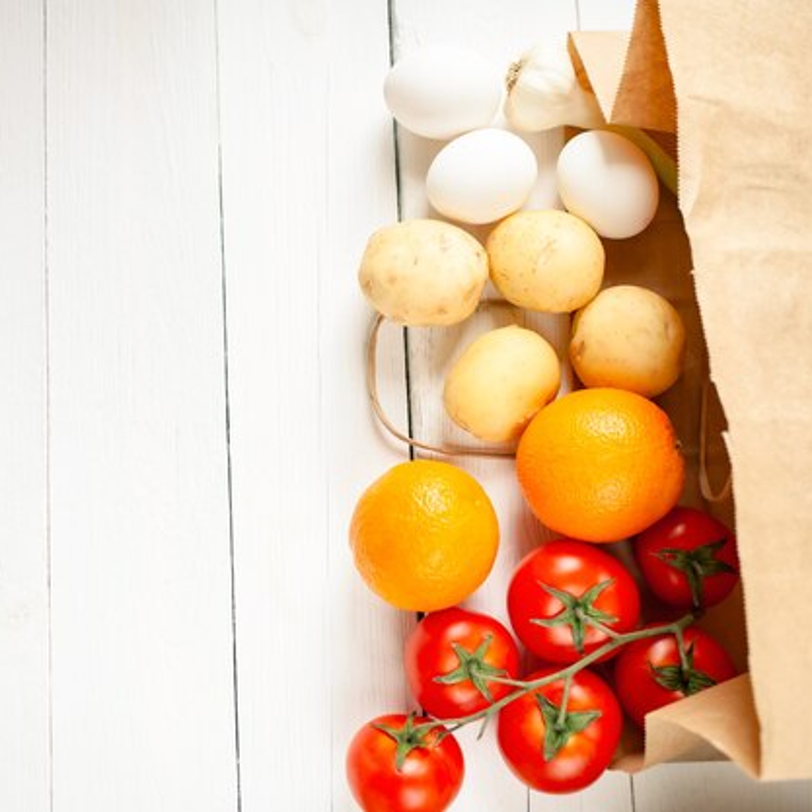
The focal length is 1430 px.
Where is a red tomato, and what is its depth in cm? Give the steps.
Pixel: (571, 600)
Endpoints: (509, 616), (635, 583)
Size in pixels = √((635 − 509)² + (616 − 583)²) = 130 px
True size ≈ 6.4 cm
Distance = focal length × true size / size in pixels = 1430 × 6.4 / 130 = 70.4 cm
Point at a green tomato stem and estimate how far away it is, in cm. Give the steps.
Pixel: (561, 674)
Endpoints: (421, 735), (694, 618)
Size in pixels = √((694 − 421)² + (735 − 618)²) = 297 px
True size ≈ 14.2 cm
Distance = focal length × true size / size in pixels = 1430 × 14.2 / 297 = 68.4 cm
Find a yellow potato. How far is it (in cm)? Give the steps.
Pixel: (423, 273)
Endpoints: (361, 269), (487, 277)
Size in pixels = √((487 − 361)² + (277 − 269)²) = 126 px
True size ≈ 6.3 cm
Distance = focal length × true size / size in pixels = 1430 × 6.3 / 126 = 71.5 cm
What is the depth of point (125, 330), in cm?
78.3
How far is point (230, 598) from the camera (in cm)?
76.6
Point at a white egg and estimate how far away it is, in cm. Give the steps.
Pixel: (481, 176)
Endpoints: (429, 195), (534, 158)
Size in pixels = √((534 − 429)² + (195 − 158)²) = 111 px
True size ≈ 5.7 cm
Distance = focal length × true size / size in pixels = 1430 × 5.7 / 111 = 73.4 cm
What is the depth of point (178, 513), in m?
0.77
